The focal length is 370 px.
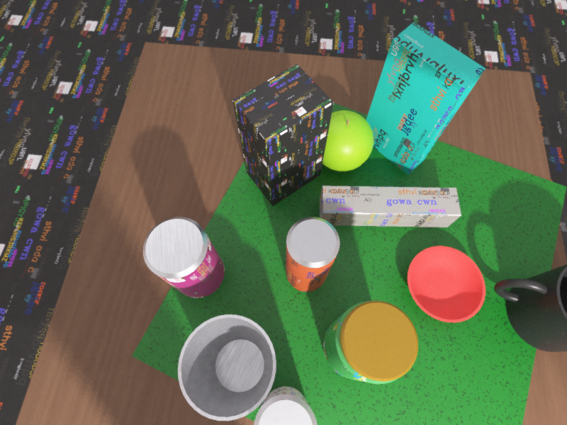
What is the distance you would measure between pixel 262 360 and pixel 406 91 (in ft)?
1.185

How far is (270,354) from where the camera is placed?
1.181 ft

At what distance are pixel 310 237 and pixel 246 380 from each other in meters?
0.198

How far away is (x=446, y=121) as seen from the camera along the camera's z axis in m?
0.437

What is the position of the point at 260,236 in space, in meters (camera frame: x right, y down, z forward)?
(-0.032, 0.034, 0.504)

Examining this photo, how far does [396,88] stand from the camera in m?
0.439

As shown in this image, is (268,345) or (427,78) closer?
(268,345)

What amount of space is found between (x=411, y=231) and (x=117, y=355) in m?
0.410

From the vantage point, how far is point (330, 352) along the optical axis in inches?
15.10

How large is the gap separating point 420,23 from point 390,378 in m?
1.938

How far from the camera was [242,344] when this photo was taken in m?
0.447

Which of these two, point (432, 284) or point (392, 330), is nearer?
point (392, 330)

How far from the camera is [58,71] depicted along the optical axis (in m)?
1.703

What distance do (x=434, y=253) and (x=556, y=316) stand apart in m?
0.140

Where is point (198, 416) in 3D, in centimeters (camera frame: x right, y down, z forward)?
(-9.7, 23.5, 42.2)

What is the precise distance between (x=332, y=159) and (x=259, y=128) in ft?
0.484

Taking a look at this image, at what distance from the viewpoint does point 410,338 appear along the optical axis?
32.0cm

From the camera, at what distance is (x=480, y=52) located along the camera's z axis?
173.7 cm

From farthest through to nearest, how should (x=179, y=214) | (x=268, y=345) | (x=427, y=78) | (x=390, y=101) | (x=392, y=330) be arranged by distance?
(x=179, y=214), (x=390, y=101), (x=427, y=78), (x=268, y=345), (x=392, y=330)

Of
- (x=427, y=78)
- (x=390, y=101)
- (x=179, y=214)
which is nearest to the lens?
(x=427, y=78)

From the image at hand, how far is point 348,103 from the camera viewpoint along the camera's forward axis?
0.591 metres

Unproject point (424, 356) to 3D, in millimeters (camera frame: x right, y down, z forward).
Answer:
(170, 174, 444)

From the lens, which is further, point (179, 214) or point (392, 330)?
point (179, 214)
